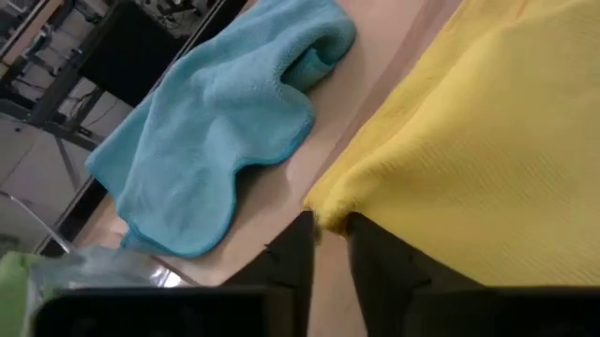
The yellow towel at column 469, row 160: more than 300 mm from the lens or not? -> No.
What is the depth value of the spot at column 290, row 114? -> Approximately 203 mm.
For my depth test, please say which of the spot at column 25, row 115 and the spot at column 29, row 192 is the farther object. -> The spot at column 29, row 192 is more distant.
